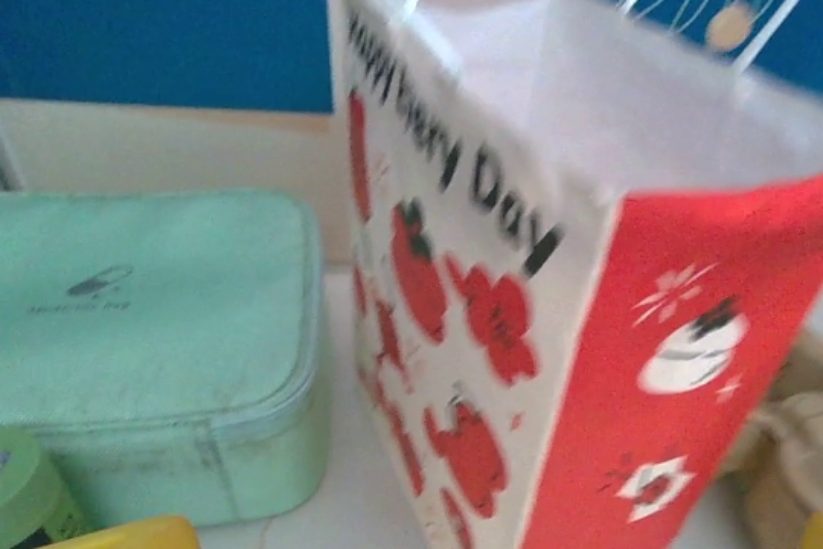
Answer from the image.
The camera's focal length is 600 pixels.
With the least rotation, the arm should get the small green jar at <23, 491> off the edge of the image. Should the camera yaw left or right?
right

If the mint-green box at <153, 339> must leave the photo by the nearest side, which way does it travel, left or right?
left

